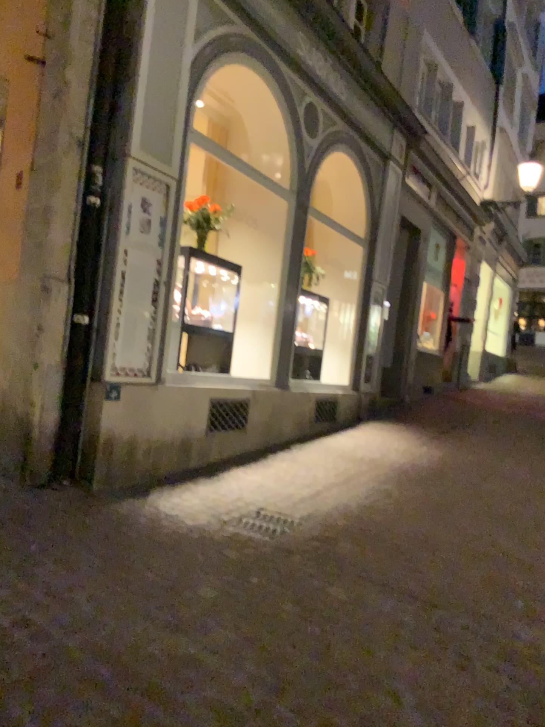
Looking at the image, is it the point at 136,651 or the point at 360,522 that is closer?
the point at 136,651

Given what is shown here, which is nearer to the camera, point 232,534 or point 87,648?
point 87,648

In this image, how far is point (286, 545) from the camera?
3.43m

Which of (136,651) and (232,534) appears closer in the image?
(136,651)

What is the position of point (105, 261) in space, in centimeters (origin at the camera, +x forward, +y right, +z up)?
(424, -119, 72)

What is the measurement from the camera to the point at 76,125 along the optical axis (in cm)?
418

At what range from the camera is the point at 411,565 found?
3334 mm

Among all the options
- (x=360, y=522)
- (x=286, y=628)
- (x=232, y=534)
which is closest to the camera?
(x=286, y=628)

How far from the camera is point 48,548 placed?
294 centimetres

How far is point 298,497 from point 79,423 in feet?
5.49

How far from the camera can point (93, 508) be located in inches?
143

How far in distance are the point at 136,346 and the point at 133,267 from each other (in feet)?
1.97

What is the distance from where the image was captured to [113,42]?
13.9 ft

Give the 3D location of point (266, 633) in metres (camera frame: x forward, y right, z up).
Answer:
(2.40, -0.02, -1.07)

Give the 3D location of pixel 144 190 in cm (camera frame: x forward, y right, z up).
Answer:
(448, -96, 130)

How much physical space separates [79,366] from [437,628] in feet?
9.46

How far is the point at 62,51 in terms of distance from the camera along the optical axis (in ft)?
14.0

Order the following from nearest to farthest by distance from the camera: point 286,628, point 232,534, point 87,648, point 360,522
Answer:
point 87,648 < point 286,628 < point 232,534 < point 360,522

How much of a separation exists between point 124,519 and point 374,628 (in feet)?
5.29

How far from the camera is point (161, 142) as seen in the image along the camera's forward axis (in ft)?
14.6

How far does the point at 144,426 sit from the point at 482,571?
8.57 ft

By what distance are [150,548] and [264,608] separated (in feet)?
2.60

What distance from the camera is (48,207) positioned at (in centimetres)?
423
